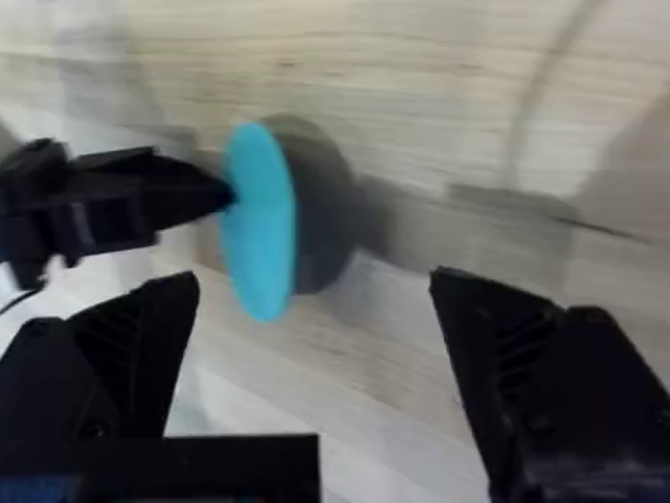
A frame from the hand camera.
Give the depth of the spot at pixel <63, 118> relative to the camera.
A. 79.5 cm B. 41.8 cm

B

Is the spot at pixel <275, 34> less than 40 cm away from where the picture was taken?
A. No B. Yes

B

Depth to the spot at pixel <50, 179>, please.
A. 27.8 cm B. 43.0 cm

A

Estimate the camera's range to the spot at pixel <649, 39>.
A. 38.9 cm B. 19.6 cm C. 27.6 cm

B

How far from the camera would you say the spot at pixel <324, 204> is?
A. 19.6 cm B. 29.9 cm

B

